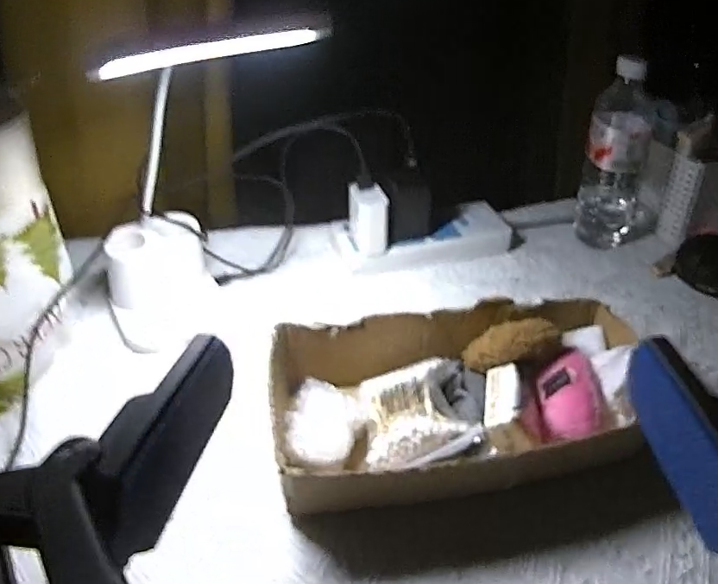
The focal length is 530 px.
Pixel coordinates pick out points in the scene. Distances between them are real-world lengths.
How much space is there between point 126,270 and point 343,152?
1.249ft

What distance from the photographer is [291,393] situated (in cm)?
40.1

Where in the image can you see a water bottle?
(616,161)

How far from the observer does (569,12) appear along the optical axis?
887 millimetres

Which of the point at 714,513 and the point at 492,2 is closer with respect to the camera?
the point at 714,513

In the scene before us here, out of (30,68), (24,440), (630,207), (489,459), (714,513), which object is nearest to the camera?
(714,513)

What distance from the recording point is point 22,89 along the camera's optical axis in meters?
0.316

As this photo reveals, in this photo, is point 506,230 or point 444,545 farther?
point 506,230

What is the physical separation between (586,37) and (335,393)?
0.961m

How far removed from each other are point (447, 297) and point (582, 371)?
18.0cm

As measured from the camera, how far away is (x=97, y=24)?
1.452 ft

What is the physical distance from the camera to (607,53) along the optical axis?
960 mm

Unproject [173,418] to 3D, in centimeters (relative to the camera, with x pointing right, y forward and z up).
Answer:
(-3.6, 9.6, -2.5)

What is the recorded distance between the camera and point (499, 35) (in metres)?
0.767

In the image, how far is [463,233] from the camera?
1.832ft

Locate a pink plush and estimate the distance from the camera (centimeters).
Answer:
(569, 394), 34.5 centimeters

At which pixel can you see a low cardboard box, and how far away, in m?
(431, 476), 0.295 m

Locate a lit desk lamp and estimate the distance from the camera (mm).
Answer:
(210,44), 261 mm

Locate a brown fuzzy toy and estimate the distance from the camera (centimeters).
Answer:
(510, 339), 36.7 centimeters

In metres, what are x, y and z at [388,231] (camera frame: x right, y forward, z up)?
(0.030, 0.535, 0.061)

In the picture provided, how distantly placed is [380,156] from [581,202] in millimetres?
284

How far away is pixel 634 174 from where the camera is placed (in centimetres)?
52.1
